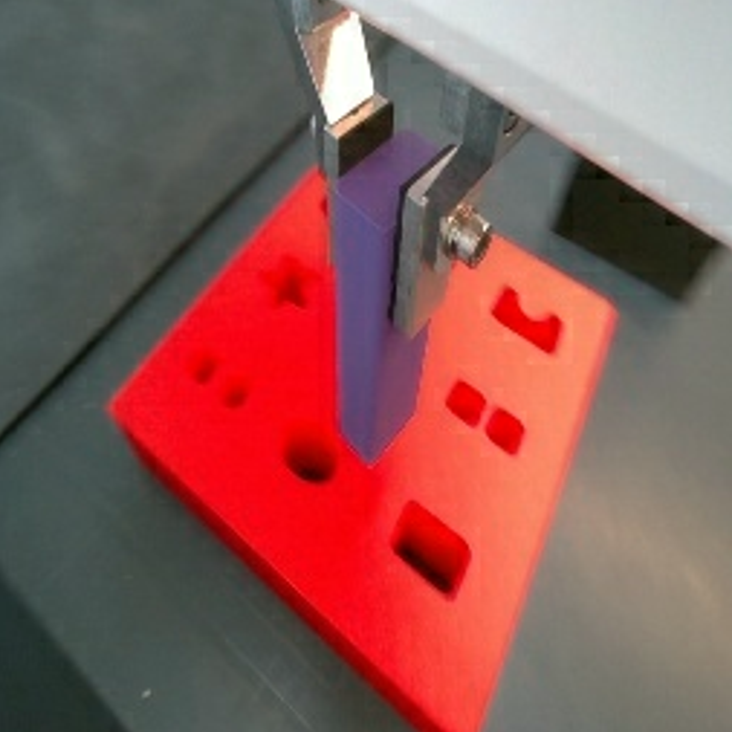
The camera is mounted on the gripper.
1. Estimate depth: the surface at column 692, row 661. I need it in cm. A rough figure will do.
approximately 26 centimeters
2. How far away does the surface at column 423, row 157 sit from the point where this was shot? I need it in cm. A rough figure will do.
approximately 13 centimeters
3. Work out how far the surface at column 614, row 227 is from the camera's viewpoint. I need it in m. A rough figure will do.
approximately 0.38 meters
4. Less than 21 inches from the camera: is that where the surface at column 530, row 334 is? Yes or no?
yes
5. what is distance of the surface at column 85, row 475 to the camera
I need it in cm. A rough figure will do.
approximately 29 centimeters
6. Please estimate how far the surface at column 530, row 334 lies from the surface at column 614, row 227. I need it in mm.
approximately 140 millimeters
